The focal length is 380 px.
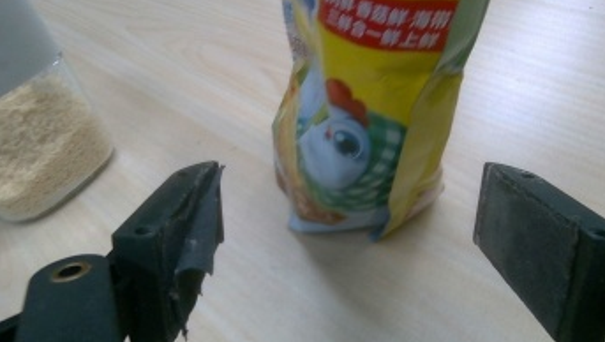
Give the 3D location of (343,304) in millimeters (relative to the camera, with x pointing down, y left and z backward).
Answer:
(56, -17, -162)

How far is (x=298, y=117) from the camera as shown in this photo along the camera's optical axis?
152 millimetres

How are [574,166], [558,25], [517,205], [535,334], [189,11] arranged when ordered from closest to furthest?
[517,205]
[535,334]
[574,166]
[558,25]
[189,11]

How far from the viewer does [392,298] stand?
6.35 inches

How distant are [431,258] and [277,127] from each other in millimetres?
91

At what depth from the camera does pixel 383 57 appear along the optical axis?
0.295ft

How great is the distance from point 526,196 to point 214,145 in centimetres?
18.4

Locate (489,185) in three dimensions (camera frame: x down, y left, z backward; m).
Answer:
(0.004, -0.046, -0.093)

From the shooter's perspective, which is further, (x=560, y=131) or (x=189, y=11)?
(x=189, y=11)

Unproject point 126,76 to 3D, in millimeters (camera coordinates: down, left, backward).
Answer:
(-72, 133, -291)

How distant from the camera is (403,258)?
0.567 ft

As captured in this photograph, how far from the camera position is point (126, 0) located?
38.3 cm

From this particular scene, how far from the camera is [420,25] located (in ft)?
0.27

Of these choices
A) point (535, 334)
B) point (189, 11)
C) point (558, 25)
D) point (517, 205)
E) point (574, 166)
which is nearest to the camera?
point (517, 205)

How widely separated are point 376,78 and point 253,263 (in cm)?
11.4

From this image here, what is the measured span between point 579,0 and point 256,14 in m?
0.27

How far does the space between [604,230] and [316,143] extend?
8.8 centimetres

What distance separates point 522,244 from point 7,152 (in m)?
0.22

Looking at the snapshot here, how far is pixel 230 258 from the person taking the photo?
0.18m

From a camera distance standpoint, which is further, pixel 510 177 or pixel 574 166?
pixel 574 166

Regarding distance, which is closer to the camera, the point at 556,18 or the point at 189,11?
the point at 556,18

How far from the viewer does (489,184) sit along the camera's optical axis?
0.306ft

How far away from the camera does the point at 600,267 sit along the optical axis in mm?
65
